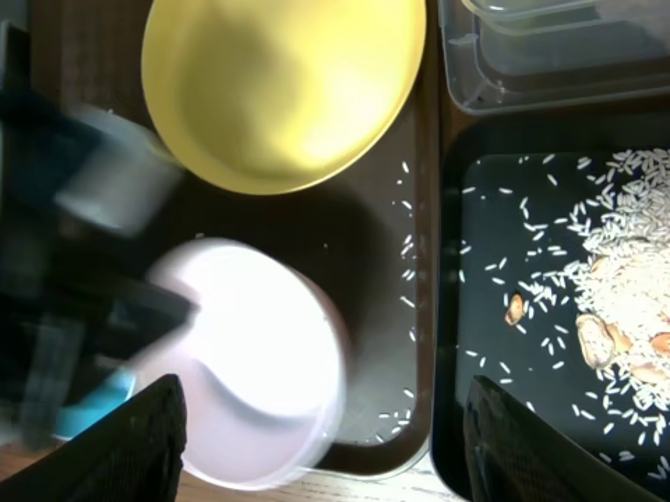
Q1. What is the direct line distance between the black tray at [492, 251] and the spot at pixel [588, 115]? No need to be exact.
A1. 8 centimeters

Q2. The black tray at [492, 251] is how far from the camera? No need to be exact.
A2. 25 centimeters

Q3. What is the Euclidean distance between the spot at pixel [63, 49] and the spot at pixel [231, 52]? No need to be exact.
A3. 15 centimeters

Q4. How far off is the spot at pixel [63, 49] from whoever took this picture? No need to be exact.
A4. 34 centimeters

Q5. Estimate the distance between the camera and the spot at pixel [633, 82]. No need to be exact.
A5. 23 centimeters

